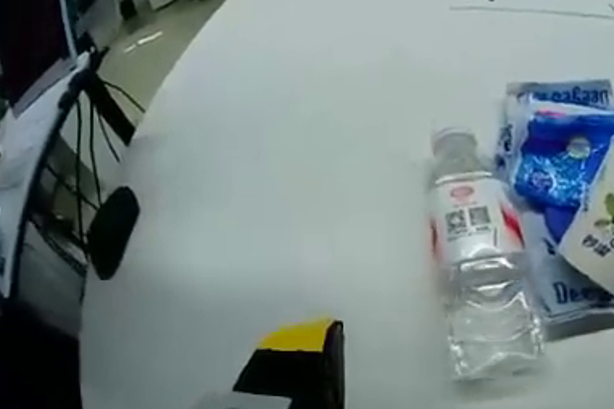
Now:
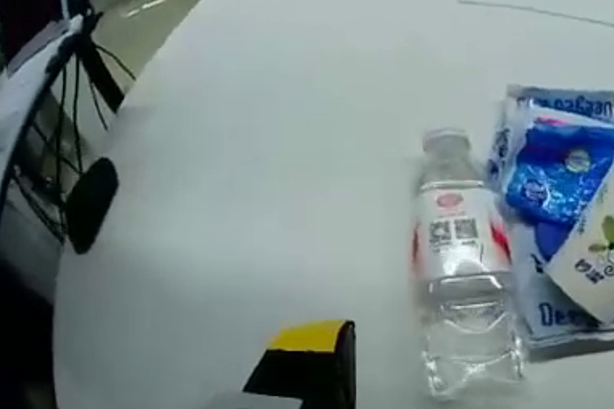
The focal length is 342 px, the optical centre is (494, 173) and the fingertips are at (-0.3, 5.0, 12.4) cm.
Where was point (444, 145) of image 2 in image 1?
[452, 145]
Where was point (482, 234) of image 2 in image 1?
[494, 219]
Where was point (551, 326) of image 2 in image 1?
[567, 303]
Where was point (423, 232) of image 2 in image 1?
[440, 223]
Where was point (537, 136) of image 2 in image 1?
[538, 127]
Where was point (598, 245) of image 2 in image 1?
[603, 220]
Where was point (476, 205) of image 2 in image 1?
[486, 194]
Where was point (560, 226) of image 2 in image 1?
[567, 209]
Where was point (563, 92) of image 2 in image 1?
[559, 85]
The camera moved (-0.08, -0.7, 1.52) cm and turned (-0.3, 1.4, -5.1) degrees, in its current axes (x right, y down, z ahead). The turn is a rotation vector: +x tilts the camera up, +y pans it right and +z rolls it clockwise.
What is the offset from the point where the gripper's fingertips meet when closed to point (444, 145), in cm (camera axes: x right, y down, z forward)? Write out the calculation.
In image 1: (452, 145)
Lens distortion: small
Without the rotation = (452, 145) rotated by (0.3, -1.4, 5.1) degrees = (446, 139)
Parallax in y = 139 − 145 = -6 px, too small to triangulate
Estimated depth ≈ 22.0 cm
Right of the camera = (x − centre x) × depth / focal length = (444 − 494) × 22.0 / 342 = -3.2 cm
Down from the camera = (y − centre y) × depth / focal length = (145 − 173) × 22.0 / 342 = -1.8 cm
Offset = (right, down, depth) − fingertips = (-3.2, -1.8, 22.0) − (-0.3, 5.0, 12.4) = (-2.9, -6.8, 9.6) cm
Between the fingers? no
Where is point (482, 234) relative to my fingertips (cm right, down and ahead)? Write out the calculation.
In image 1: (494, 219)
Lens distortion: small
Without the rotation = (494, 219) rotated by (0.3, -1.4, 5.1) degrees = (482, 217)
Parallax in y = 217 − 234 = -17 px
Pixels from centre = 217 − 173 = 44 px
Depth = (focal length × move down − pixels from centre × move ahead) / parallax = (342 × (-0.7) − 44 × 1.52) / (-17) = (-239.4 − 66.88) / (-17) = -306.28 / (-17) = 18.0 cm
Right of the camera = (x − centre x) × depth / focal length = (482 − 494) × 18.0 / 342 = -0.6 cm
Down from the camera = (y − centre y) × depth / focal length = (234 − 173) × 18.0 / 342 = 3.2 cm
Offset = (right, down, depth) − fingertips = (-0.6, 3.2, 18.0) − (-0.3, 5.0, 12.4) = (-0.3, -1.8, 5.6) cm
Between the fingers? no
